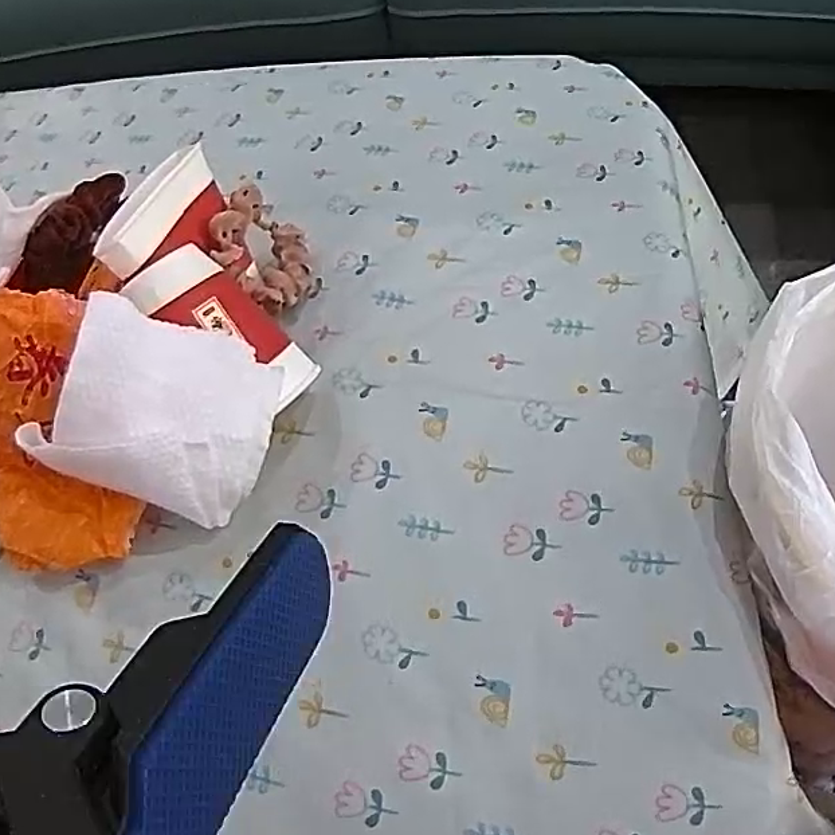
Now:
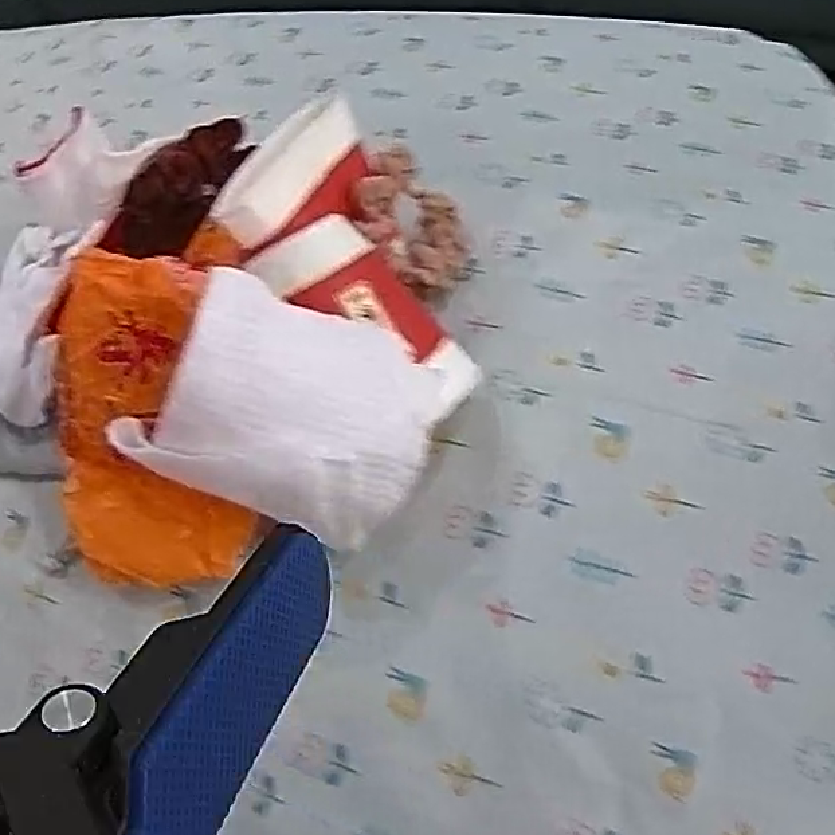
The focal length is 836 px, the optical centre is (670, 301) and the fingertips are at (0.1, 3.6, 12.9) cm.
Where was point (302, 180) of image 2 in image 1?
[164, 217]
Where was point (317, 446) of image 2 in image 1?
[179, 433]
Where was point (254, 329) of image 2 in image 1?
[125, 340]
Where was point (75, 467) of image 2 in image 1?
out of view
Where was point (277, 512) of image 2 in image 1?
[155, 495]
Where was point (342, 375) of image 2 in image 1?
[199, 375]
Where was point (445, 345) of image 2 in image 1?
[287, 348]
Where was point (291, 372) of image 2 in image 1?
[157, 374]
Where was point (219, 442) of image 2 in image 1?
[101, 434]
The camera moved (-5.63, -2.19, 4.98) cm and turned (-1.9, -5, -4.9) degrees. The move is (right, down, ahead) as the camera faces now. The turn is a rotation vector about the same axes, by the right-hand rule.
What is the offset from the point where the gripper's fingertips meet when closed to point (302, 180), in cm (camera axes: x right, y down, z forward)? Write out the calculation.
In image 1: (164, 217)
Lens distortion: too large to triangulate
Estimated depth ≈ 31.7 cm
Right of the camera ≈ -15.1 cm
Down from the camera ≈ -5.0 cm
Offset = (right, down, depth) - fingertips = (-15.1, -5.0, 31.7) - (0.1, 3.6, 12.9) = (-15.2, -8.6, 18.8) cm
Between the fingers? no
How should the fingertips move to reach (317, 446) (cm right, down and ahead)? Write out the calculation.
In image 1: (179, 433)
Lens distortion: large, but it has little effect on this depth
Corrected for the turn = (179, 433) rotated by (1.9, 5, 4.9) degrees = (266, 362)
Disparity in y = 362 - 446 = -84 px
Pixels from centre = 362 - 301 = 61 px
Depth = (focal length · move down - pixels from centre · move ahead) / disparity = (836 · (-2.19) - 61 · 4.98) / (-84) = (-1830.84 - 303.78) / (-84) = -2134.62 / (-84) = 25.4 cm
Right of the camera ≈ -11.6 cm
Down from the camera ≈ 4.8 cm
Offset = (right, down, depth) - fingertips = (-11.6, 4.8, 25.4) - (0.1, 3.6, 12.9) = (-11.7, 1.2, 12.5) cm
Between the fingers? no
